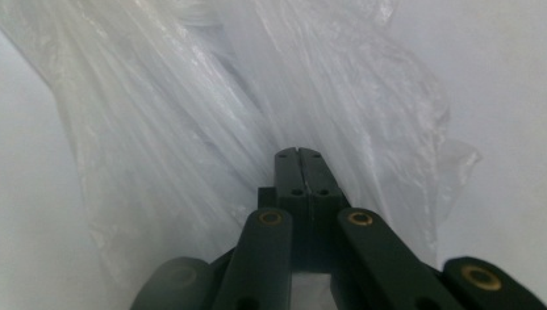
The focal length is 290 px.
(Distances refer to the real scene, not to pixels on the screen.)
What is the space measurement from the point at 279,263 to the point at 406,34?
116 millimetres

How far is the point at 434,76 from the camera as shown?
0.130m

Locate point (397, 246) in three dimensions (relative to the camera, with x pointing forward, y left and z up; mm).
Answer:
(61, -26, -19)

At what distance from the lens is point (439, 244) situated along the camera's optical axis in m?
0.109

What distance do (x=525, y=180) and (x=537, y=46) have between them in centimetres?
7.2

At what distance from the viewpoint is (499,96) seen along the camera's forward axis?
140mm

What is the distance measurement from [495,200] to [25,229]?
19.3 cm

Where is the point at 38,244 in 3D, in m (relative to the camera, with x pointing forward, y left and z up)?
(0.099, 0.083, -0.032)

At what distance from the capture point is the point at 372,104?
12.3 centimetres

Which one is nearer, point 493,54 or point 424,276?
point 424,276

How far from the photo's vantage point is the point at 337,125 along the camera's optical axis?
0.401 feet

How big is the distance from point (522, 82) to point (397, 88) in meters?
0.075

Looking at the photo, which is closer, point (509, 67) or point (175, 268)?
point (175, 268)

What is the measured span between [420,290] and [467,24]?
0.148m

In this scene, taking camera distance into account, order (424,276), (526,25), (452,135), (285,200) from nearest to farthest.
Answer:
(424,276) < (285,200) < (452,135) < (526,25)

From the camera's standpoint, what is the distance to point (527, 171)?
138 millimetres

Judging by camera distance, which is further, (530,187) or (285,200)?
(530,187)

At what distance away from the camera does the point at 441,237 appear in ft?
0.357

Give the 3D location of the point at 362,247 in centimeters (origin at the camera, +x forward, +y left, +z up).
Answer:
(6.1, -1.9, -2.0)

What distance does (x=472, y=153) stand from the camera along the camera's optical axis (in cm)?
13.0

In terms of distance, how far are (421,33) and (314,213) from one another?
112 mm

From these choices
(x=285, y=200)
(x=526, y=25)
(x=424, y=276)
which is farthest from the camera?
(x=526, y=25)

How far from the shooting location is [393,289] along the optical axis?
0.049 meters
